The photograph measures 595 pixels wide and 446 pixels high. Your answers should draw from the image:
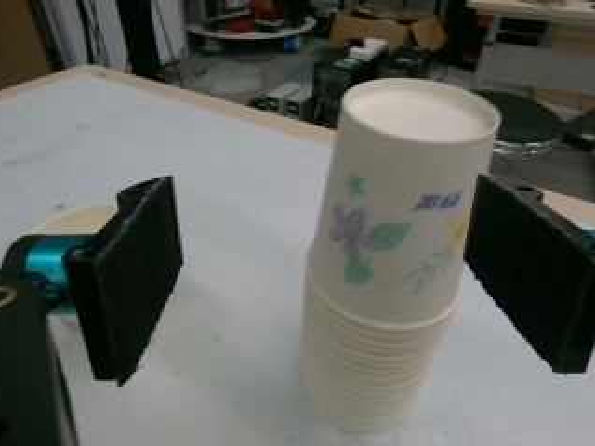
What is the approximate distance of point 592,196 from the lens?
154.3cm

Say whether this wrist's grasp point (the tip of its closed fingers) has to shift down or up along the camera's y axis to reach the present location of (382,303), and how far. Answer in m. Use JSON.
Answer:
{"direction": "down", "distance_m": 0.025}

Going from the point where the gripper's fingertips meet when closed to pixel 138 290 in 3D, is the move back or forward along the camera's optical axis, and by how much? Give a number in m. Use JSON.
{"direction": "back", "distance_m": 0.032}

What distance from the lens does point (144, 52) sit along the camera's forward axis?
4.517 ft

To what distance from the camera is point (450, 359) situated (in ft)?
0.86

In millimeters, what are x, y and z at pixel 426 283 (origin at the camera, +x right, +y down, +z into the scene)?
(49, 23, 153)

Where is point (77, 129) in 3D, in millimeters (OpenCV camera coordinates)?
(-277, -118, 502)

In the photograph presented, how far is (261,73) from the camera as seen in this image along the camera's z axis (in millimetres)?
2498

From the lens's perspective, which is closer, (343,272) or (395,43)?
(343,272)

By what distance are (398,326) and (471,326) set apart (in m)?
0.15

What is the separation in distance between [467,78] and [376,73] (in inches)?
42.95

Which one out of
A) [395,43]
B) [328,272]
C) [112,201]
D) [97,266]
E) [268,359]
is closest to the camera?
[97,266]

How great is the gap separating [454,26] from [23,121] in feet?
9.00

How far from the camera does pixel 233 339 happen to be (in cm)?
27.1

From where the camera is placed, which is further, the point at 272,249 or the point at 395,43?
the point at 395,43

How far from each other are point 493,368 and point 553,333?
210 mm

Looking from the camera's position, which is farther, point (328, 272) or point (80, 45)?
point (80, 45)

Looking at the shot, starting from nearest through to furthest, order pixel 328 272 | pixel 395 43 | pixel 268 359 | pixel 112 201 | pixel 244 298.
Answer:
pixel 328 272 → pixel 268 359 → pixel 244 298 → pixel 112 201 → pixel 395 43

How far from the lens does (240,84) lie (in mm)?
2349

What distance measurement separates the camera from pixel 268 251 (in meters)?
0.34

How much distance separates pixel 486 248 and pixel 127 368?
0.09 metres

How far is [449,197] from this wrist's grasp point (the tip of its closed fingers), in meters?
0.05

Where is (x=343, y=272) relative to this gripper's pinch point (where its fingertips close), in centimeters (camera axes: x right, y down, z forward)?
(1.1, 1.3, 5.0)

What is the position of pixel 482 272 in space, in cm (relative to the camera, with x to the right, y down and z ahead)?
(4.6, 1.2, 10.2)

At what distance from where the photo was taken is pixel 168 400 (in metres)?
0.24

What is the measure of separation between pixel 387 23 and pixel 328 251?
2596mm

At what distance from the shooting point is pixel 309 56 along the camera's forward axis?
276.7 cm
